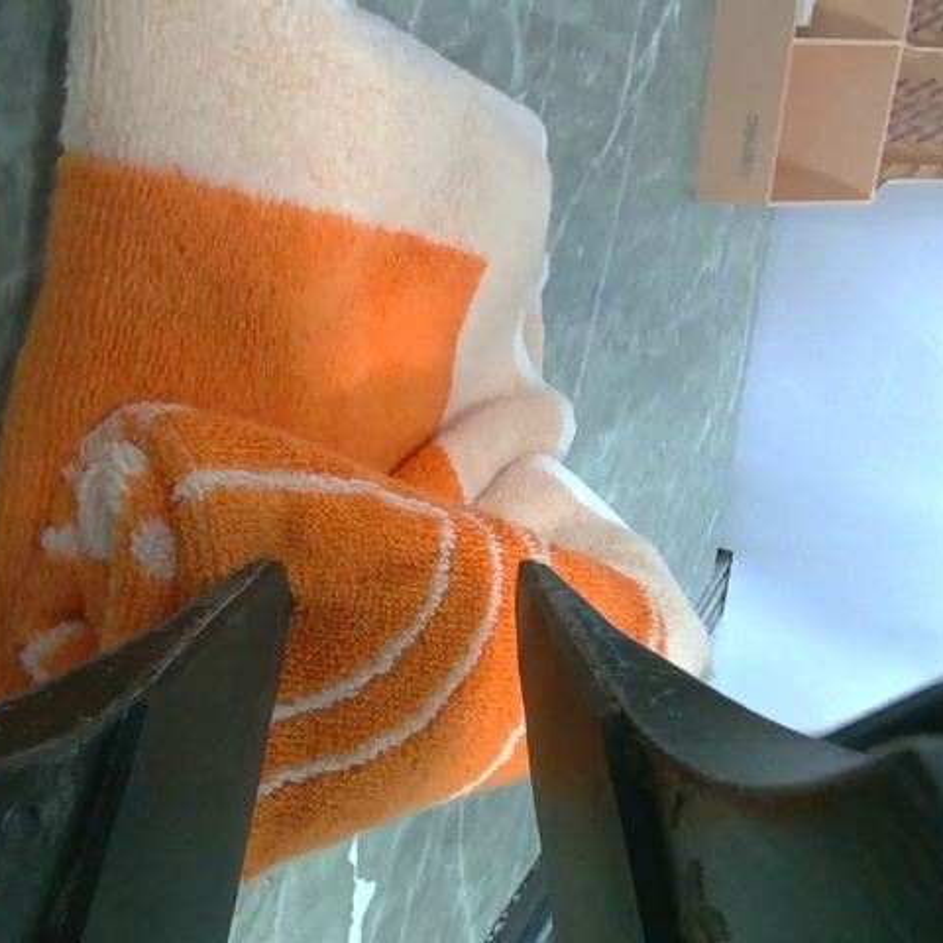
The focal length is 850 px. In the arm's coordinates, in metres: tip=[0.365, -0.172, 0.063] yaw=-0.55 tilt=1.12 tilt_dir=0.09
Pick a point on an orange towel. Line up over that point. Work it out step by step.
Orange towel: at (283, 403)
Going straight down, the gripper lands at: (394, 576)
Offset right in the image ≈ 0.017 m (measured in the arm's xy plane; from this camera angle, the point appears left of the landing spot)
Offset up in the image ≈ 0.022 m
Image right, in the arm's axes = (cos(yaw), sin(yaw)) = (cos(-0.55), sin(-0.55)) = (0.853, -0.523)
Image up, in the arm's axes = (-sin(yaw), cos(yaw)) = (0.523, 0.853)
Move = offset right × image right + offset up × image up = 0.017 × (0.853, -0.523) + 0.022 × (0.523, 0.853) = (0.026, 0.010) m
New position = tip + move = (0.365, -0.172) + (0.026, 0.010) = (0.391, -0.162) m
Length of the move = √(0.026² + 0.010²) = 0.028 m
Already lined up (within 0.02 m)? 0.028 ≥ 0.02, so no
